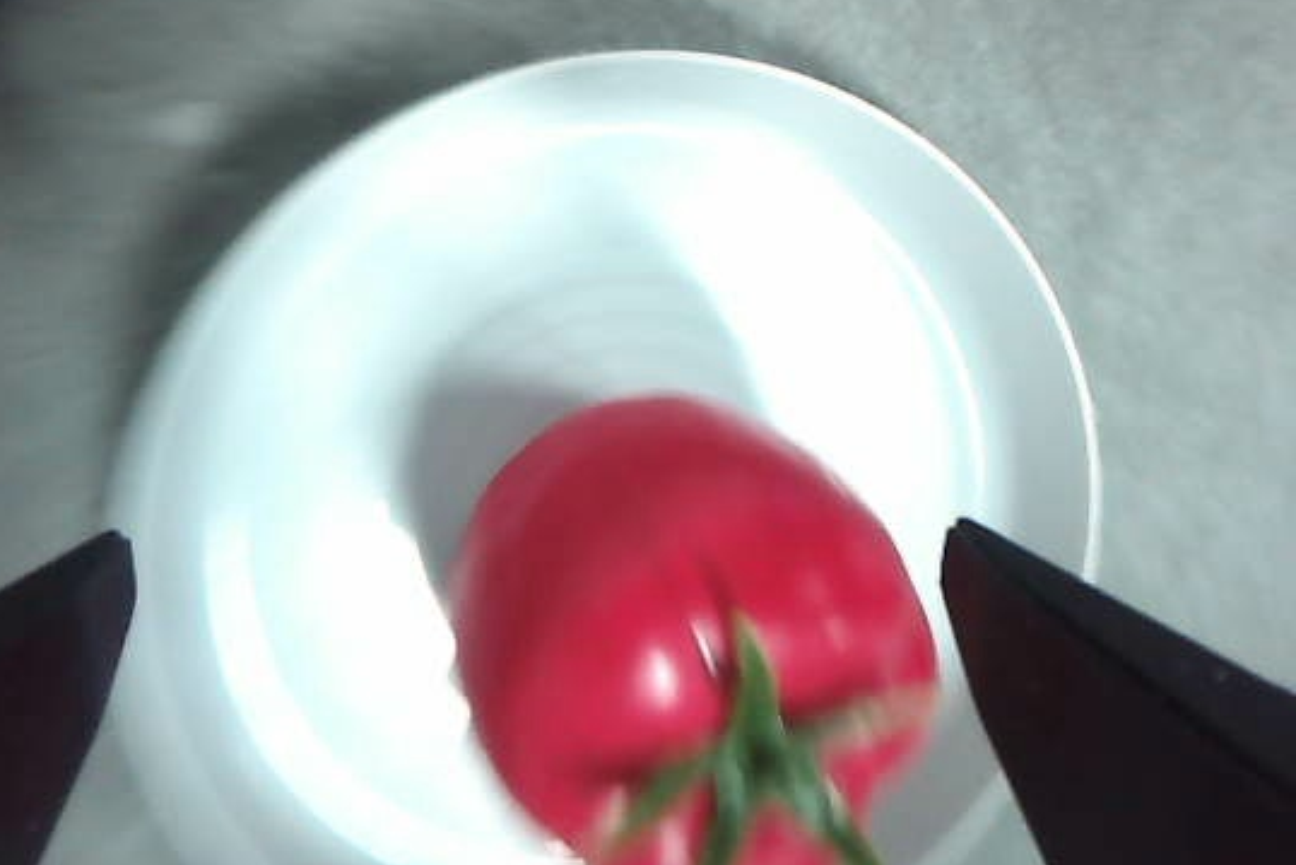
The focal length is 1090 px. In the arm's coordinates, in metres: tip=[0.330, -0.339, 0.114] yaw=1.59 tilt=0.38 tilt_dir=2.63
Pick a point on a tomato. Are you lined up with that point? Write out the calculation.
Tomato: at (694, 630)
Going straight down, the gripper lands at: (459, 435)
Offset right in the image ~ 0.023 m
Offset up in the image ~ -0.015 m
Image right, in the arm's axes = (cos(yaw), sin(yaw)) = (cos(1.59), sin(1.59)) = (-0.019, 1.000)
Image up, in the arm's axes = (-sin(yaw), cos(yaw)) = (-1.000, -0.019)
Move = offset right * image right + offset up * image up = 0.023 * (-0.019, 1.000) + (-0.015) * (-1.000, -0.019) = (0.015, 0.023) m
Goal = tip + move = (0.330, -0.339) + (0.015, 0.023) = (0.345, -0.316) m
Distance to move = sqrt(0.015**2 + 0.023**2) = 0.027 m
Lined up (within 0.02 m)? 0.027 >= 0.02, so no
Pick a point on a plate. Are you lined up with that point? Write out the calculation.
Plate: at (360, 196)
Going straight down, the gripper lands at: (459, 435)
Offset right in the image ~ -0.018 m
Offset up in the image ~ 0.044 m
Image right, in the arm's axes = (cos(yaw), sin(yaw)) = (cos(1.59), sin(1.59)) = (-0.019, 1.000)
Image up, in the arm's axes = (-sin(yaw), cos(yaw)) = (-1.000, -0.019)
Move = offset right * image right + offset up * image up = -0.018 * (-0.019, 1.000) + 0.044 * (-1.000, -0.019) = (-0.044, -0.019) m
Goal = tip + move = (0.330, -0.339) + (-0.044, -0.019) = (0.286, -0.358) m
Distance to move = sqrt((-0.044)**2 + (-0.019)**2) = 0.048 m
Lined up (within 0.02 m)? 0.048 >= 0.02, so no
